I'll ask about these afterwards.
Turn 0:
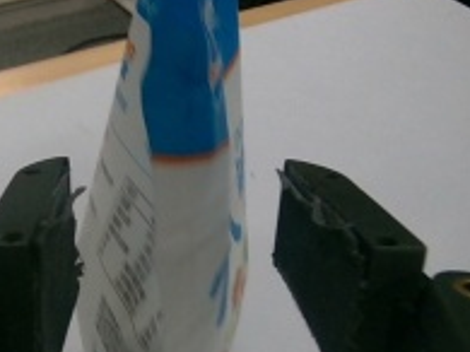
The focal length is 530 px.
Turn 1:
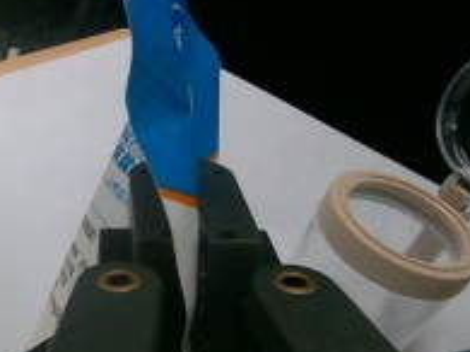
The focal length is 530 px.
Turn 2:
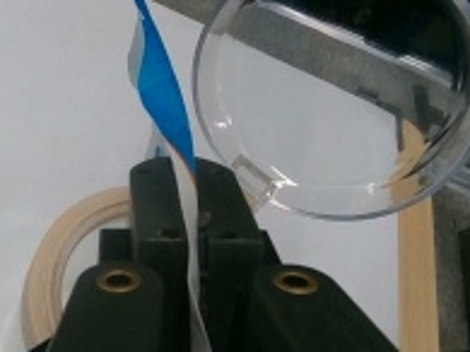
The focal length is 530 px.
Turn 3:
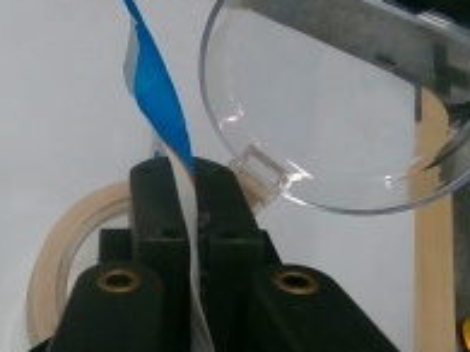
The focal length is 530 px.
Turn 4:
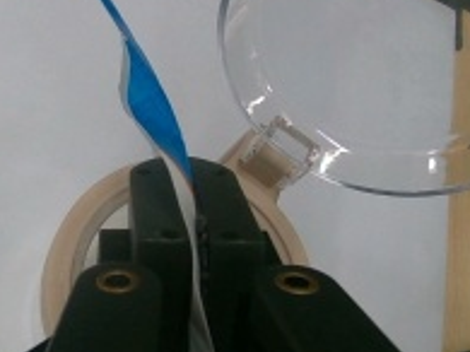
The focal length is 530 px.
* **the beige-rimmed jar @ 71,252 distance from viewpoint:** 5.3 inches
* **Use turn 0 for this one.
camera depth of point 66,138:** 11.6 inches
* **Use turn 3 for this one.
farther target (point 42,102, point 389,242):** Point 389,242
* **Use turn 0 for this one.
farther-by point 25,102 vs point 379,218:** 8.6 inches
